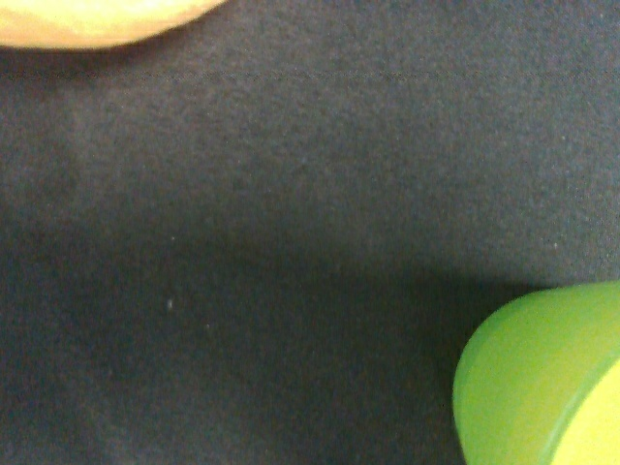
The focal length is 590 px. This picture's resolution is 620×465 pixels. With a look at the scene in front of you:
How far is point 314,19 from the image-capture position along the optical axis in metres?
0.161

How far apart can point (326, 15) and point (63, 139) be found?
0.260 feet

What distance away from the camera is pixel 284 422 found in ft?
0.531

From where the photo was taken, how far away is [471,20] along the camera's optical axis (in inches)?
6.33

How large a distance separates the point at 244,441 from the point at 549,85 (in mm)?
127

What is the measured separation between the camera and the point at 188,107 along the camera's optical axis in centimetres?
16.2

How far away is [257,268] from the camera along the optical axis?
0.531 feet

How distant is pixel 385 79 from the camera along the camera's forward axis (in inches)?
6.34

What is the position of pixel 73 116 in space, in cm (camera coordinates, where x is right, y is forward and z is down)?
(-6.5, 16.2, -3.2)

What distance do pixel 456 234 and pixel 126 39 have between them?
3.77 inches

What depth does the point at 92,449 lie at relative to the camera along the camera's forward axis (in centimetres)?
16.3

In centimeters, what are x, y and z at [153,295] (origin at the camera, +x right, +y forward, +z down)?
(-4.3, 16.2, 1.7)

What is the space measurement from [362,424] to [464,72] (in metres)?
0.100

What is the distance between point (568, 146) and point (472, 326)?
0.055 m

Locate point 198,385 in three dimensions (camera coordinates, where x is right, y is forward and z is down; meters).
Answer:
(-0.031, 0.162, 0.042)

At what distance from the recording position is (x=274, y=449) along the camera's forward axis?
162 millimetres

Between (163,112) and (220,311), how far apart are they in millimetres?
57

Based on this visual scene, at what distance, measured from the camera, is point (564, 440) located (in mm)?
84
